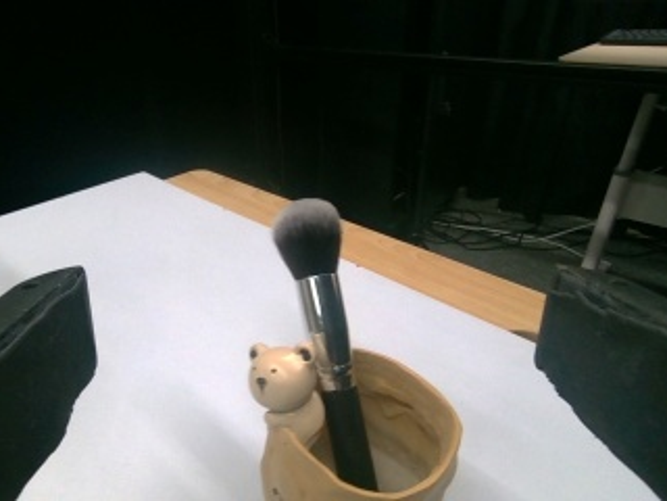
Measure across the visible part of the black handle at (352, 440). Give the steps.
Actual span ≈ 1.4 cm
Endpoints: (333, 444), (365, 438)
Apparent span = √((365 − 333)² + (444 − 438)²) = 33 px
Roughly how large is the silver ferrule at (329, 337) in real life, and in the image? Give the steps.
Actual span ≈ 4.9 cm
Endpoints: (316, 277), (341, 389)
Apparent span = √((341 − 316)² + (389 − 277)²) = 115 px
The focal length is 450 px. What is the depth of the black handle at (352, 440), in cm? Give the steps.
Distance = focal length × actual span / apparent span = 450 × 1.4 / 33 = 19.1 cm
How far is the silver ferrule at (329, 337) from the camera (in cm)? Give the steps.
Distance = focal length × actual span / apparent span = 450 × 4.9 / 115 = 19.2 cm
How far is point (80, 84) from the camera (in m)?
1.084
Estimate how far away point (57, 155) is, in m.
1.085
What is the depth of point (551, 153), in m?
1.685
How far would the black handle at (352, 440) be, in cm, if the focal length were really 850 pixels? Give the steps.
Distance = focal length × actual span / apparent span = 850 × 1.4 / 33 = 36.1 cm
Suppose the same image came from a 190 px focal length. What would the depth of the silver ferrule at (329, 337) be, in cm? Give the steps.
Distance = focal length × actual span / apparent span = 190 × 4.9 / 115 = 8.1 cm
